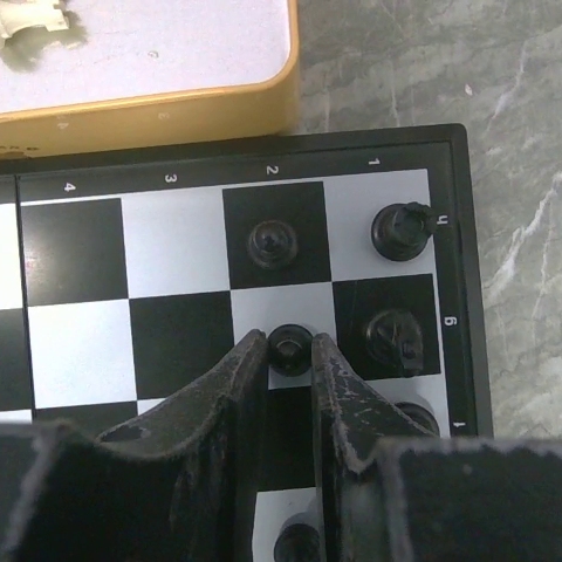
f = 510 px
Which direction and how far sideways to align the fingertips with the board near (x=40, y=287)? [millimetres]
left: 78 mm
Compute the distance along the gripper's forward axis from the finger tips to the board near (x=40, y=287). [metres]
0.016 m
